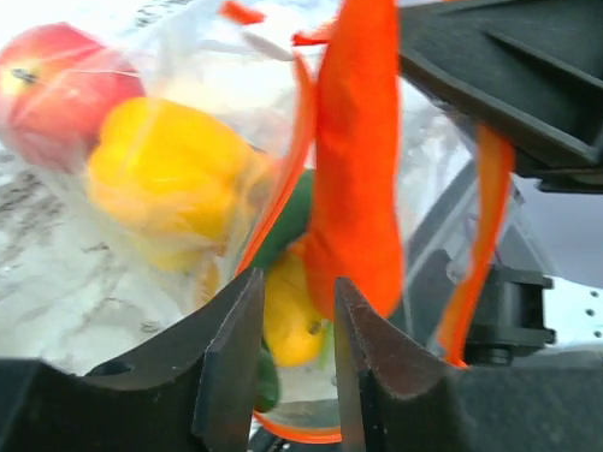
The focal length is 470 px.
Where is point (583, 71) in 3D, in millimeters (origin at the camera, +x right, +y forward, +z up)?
(94, 154, 52)

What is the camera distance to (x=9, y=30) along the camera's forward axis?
1.146ft

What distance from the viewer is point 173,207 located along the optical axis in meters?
0.23

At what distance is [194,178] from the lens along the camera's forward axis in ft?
0.74

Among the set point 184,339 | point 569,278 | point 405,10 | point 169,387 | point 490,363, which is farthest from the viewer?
point 569,278

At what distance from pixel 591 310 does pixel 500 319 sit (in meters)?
0.08

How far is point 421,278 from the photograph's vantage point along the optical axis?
0.54m

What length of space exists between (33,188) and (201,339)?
30.1 cm

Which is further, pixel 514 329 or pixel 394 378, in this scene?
pixel 514 329

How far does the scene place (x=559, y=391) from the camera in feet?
0.10

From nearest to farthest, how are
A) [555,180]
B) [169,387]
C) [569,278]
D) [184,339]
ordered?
[169,387]
[184,339]
[555,180]
[569,278]

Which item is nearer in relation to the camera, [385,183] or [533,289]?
[385,183]

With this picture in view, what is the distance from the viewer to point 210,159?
227 mm

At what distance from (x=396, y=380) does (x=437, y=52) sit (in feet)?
0.39

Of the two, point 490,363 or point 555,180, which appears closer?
point 555,180

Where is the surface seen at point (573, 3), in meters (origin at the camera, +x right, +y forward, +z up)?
(0.091, 0.153, 0.074)

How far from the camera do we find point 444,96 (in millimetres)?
158

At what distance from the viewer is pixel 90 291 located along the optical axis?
341 mm

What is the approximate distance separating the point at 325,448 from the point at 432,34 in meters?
0.38

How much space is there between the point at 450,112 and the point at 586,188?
5.8 centimetres

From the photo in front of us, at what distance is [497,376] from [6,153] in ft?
1.23

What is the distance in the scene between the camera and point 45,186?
1.110ft

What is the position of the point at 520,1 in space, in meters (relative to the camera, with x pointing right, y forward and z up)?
(0.072, 0.152, 0.074)
